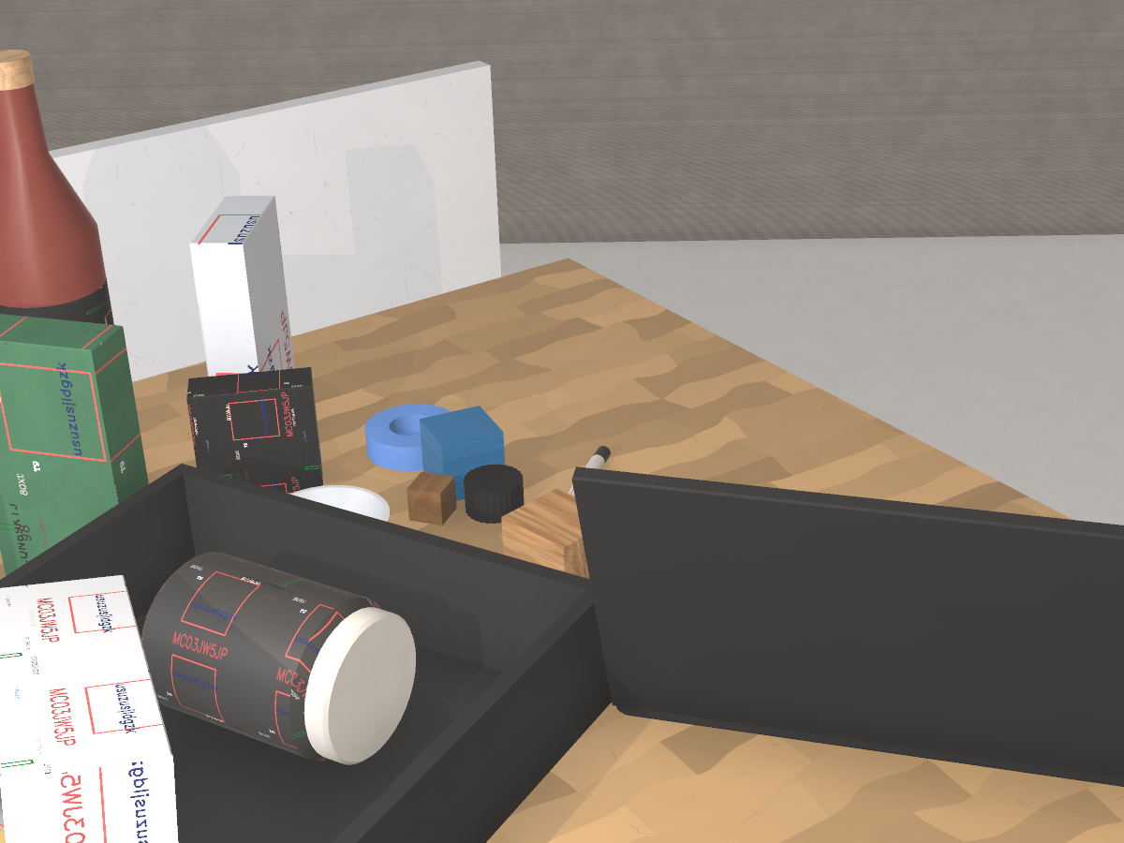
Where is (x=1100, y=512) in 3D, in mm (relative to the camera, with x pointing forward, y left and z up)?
(2895, -907, -154)

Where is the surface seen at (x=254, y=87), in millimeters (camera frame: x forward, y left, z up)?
(3935, 705, 765)

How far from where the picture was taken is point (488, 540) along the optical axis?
3.622 feet

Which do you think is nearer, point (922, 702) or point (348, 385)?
point (922, 702)

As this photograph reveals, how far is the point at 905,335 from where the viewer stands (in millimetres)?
3550

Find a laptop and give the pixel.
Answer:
[861,621]

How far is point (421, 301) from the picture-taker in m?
1.455

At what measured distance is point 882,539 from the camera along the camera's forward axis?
77.5 centimetres

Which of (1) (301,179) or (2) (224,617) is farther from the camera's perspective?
(1) (301,179)

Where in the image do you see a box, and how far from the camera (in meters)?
[258,428], 1.142 meters

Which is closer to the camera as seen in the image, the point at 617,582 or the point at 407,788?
the point at 407,788

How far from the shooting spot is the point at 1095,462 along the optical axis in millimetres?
3050

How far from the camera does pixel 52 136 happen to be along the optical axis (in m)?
4.009

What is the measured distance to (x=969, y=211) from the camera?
157.53 inches

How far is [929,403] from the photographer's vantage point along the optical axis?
3.275 m

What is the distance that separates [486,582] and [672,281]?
2.941 metres

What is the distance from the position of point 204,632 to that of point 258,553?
15.3 cm

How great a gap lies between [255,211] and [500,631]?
37.8cm

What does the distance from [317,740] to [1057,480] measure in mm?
2350
